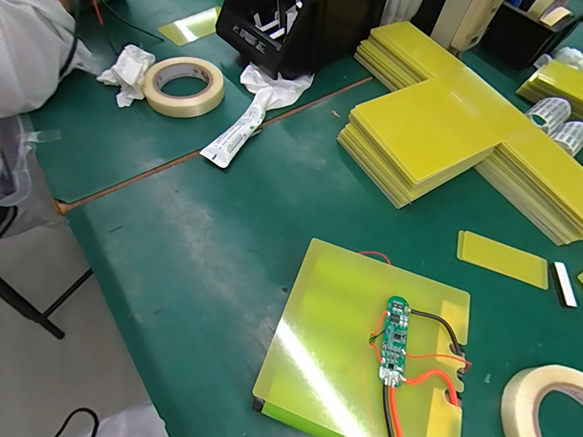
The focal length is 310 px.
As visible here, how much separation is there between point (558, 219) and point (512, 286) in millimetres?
109

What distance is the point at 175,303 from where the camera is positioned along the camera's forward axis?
1.032 feet

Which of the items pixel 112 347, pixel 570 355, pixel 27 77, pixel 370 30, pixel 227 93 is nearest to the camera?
pixel 570 355

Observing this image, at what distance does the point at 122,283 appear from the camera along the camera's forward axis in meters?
0.317

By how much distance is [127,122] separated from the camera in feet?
1.403

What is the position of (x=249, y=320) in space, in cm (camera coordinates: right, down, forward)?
(-4.2, 10.2, 31.2)

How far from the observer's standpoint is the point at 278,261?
0.346 meters

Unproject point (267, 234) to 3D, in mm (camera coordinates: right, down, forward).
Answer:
(-28, 19, 363)

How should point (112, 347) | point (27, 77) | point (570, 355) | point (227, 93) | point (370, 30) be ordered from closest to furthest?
point (570, 355)
point (27, 77)
point (227, 93)
point (370, 30)
point (112, 347)

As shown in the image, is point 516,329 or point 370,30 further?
point 370,30

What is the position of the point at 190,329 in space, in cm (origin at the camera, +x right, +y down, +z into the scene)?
(-9.7, 10.8, 30.2)

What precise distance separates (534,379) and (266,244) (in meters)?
0.288

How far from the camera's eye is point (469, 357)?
0.314m

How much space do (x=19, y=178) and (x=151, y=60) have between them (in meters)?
0.244

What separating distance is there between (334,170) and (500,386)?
0.973 feet

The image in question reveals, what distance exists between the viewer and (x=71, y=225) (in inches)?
13.37

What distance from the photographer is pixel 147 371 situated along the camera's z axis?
0.289 metres

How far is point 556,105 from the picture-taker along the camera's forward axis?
44.4cm

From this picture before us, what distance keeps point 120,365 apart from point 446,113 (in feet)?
3.647

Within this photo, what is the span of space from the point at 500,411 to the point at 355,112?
358 mm

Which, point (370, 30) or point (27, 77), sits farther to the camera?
point (370, 30)

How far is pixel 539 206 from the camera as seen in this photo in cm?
39.4
